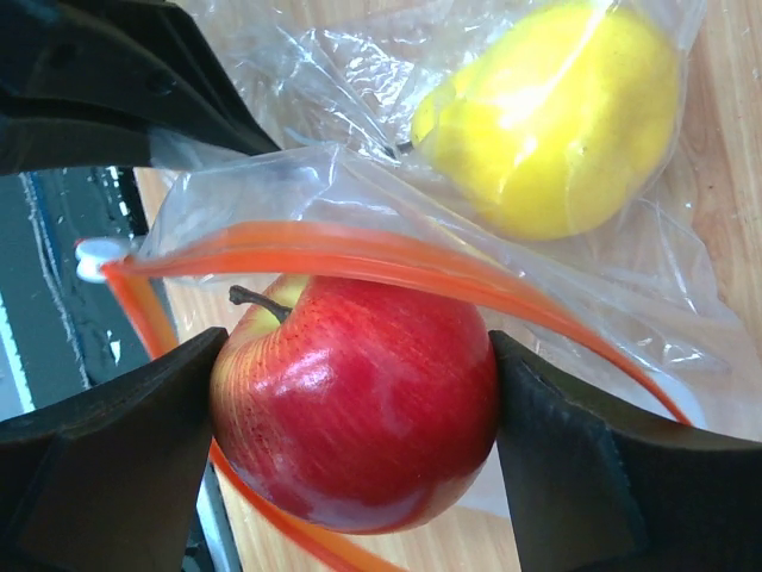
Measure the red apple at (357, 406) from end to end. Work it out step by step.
Physical size ≈ 7.2 cm
Endpoints: (212, 380), (495, 432)
Size in the image = √((495 - 212)² + (432 - 380)²) = 288 px
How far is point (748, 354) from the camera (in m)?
0.179
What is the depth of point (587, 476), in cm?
7.8
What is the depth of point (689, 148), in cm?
17.7
